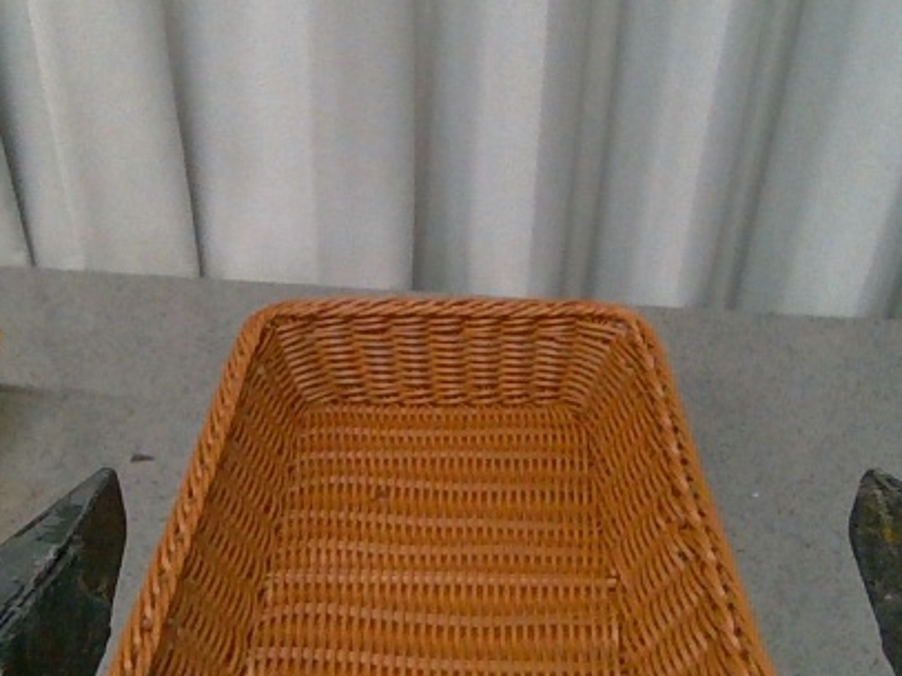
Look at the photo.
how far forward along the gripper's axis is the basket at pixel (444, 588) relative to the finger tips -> Close to 22.3 centimetres.
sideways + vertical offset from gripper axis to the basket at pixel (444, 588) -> Go 1.4 centimetres right and 26.8 centimetres down.
